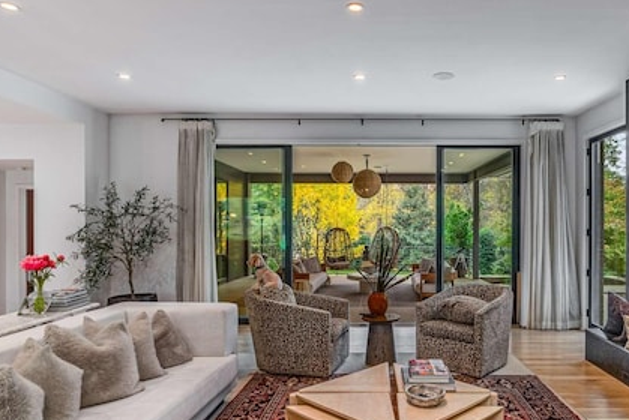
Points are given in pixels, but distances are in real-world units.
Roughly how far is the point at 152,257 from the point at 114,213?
69cm

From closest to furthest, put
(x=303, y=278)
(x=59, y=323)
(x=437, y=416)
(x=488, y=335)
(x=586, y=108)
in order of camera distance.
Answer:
1. (x=437, y=416)
2. (x=59, y=323)
3. (x=488, y=335)
4. (x=586, y=108)
5. (x=303, y=278)

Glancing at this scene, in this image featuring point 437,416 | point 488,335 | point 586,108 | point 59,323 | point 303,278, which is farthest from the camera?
point 303,278

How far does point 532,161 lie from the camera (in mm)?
5924

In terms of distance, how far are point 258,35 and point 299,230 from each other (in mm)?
3725

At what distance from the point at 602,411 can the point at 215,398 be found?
2736 millimetres

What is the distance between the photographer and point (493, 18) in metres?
3.26

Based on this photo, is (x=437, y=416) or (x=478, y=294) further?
(x=478, y=294)

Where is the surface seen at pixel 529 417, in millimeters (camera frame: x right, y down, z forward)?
(1470, 1425, 3093)

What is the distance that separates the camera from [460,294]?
179 inches

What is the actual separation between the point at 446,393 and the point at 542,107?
415 centimetres

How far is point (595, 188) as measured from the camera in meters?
5.61

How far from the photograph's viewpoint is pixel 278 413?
339 cm

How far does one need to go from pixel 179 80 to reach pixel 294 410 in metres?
3.54

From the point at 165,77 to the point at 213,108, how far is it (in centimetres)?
125

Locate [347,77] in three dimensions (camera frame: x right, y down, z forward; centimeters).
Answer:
(33, -125, 464)

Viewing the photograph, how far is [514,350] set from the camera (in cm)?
485

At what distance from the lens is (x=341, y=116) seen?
6267 millimetres

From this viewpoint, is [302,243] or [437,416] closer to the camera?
[437,416]

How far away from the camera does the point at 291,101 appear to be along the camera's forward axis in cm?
562

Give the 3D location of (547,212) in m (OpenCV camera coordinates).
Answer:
(2.95, 0.03, 5.82)

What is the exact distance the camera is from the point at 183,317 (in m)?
3.72

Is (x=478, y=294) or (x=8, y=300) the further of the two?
(x=8, y=300)
